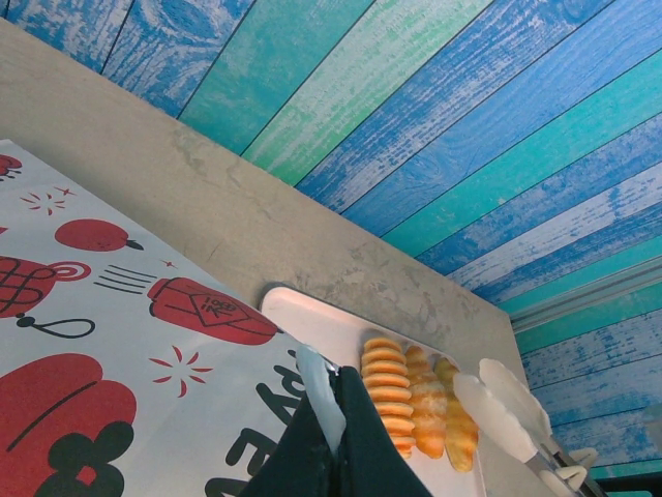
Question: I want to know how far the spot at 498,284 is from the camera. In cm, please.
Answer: It's roughly 84.8 cm from the lens.

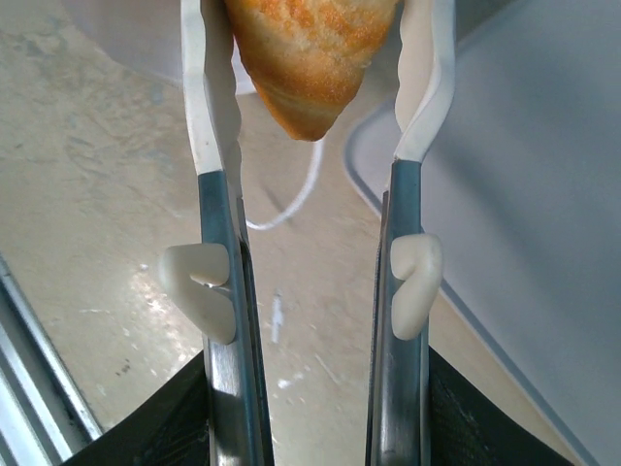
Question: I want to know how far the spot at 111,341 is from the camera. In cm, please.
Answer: It's roughly 28.3 cm from the lens.

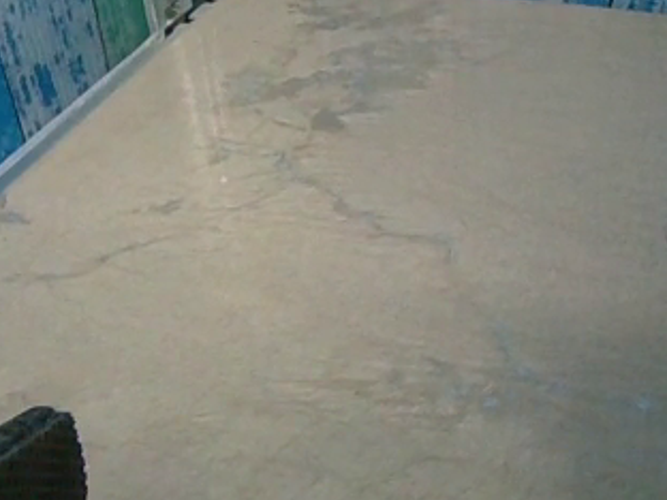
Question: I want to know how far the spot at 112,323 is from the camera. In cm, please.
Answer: It's roughly 29.1 cm from the lens.

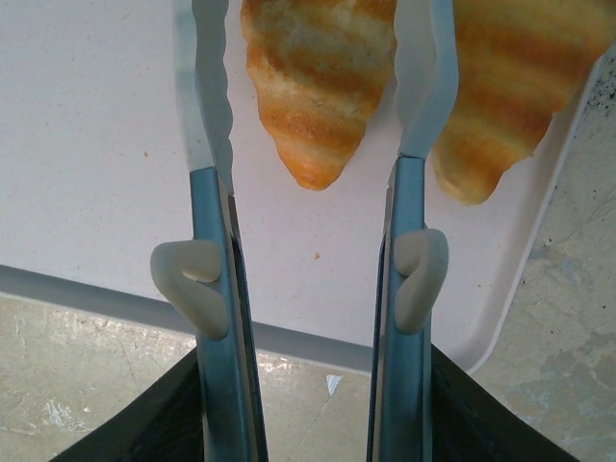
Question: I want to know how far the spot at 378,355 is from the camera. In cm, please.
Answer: It's roughly 7.4 cm from the lens.

